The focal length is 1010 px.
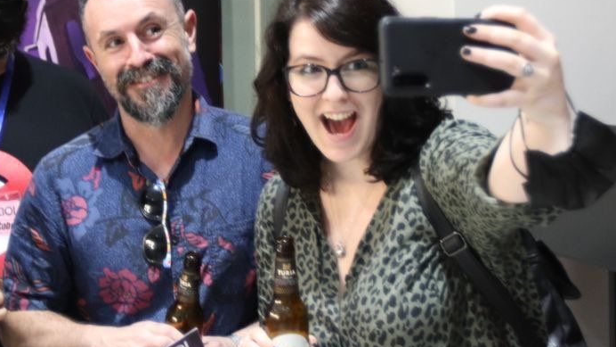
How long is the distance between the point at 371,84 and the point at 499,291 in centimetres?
46

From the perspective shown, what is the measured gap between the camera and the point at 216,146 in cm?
250

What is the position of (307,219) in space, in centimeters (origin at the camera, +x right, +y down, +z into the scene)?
(0, 10, 215)

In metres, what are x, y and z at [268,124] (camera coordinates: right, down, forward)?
(-0.09, -0.11, 2.21)

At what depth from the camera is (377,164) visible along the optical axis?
2025 mm

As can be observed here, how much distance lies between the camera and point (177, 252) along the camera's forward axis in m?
2.39

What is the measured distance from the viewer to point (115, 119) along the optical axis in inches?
98.9

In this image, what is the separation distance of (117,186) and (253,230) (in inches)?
13.7

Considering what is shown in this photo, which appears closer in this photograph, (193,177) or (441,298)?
(441,298)

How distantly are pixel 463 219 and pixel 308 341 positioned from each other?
0.42 meters

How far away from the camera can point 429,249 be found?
1.95m

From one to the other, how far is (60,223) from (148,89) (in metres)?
0.39

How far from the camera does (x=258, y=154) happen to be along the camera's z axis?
253 cm

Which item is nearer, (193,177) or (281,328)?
(281,328)

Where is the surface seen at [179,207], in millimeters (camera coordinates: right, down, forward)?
(-310, 82, 2434)

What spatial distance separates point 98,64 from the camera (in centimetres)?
246

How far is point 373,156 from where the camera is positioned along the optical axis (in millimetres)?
2039

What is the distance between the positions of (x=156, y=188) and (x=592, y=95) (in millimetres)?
1565

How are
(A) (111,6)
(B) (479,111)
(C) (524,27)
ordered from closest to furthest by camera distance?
(C) (524,27)
(A) (111,6)
(B) (479,111)

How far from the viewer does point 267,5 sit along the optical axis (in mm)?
4994

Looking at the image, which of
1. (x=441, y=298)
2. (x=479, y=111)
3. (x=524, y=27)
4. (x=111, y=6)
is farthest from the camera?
(x=479, y=111)

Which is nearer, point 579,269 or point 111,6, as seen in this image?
point 111,6

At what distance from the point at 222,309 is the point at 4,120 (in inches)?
44.3
